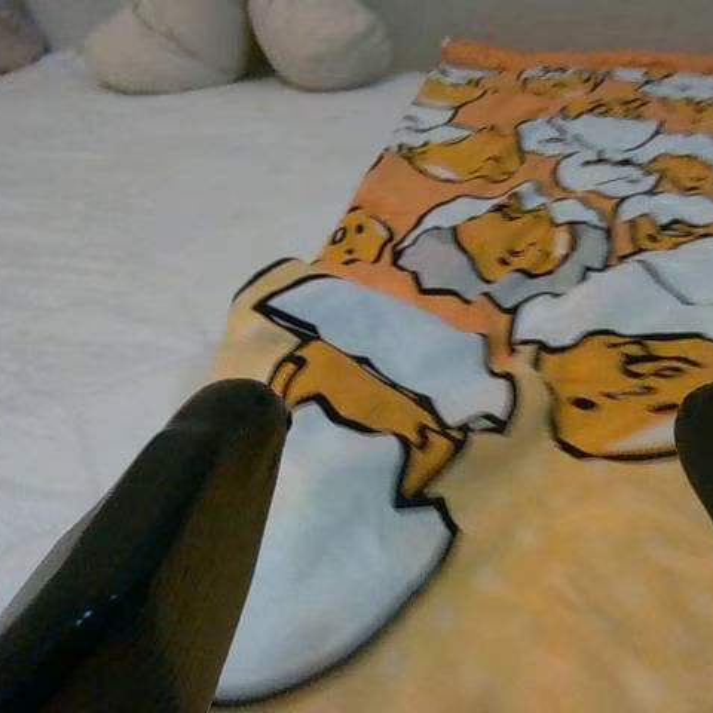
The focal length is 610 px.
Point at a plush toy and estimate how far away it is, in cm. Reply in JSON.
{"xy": [162, 45], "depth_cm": 90.3}
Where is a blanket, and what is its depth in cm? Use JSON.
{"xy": [581, 238], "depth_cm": 48.8}
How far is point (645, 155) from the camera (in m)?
0.65
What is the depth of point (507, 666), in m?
0.20
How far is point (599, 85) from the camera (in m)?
0.86
